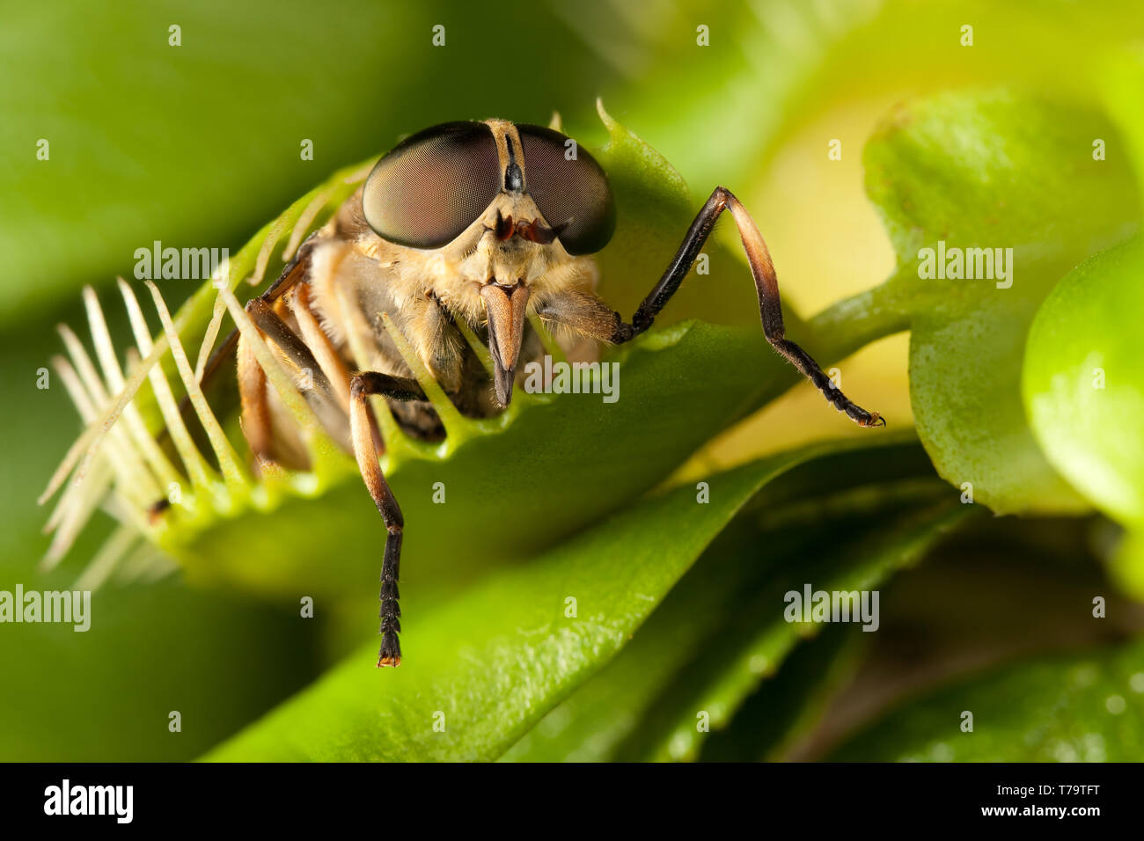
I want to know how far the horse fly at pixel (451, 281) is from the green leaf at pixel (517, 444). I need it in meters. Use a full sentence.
The horse fly at pixel (451, 281) and the green leaf at pixel (517, 444) are 0.006 m apart.
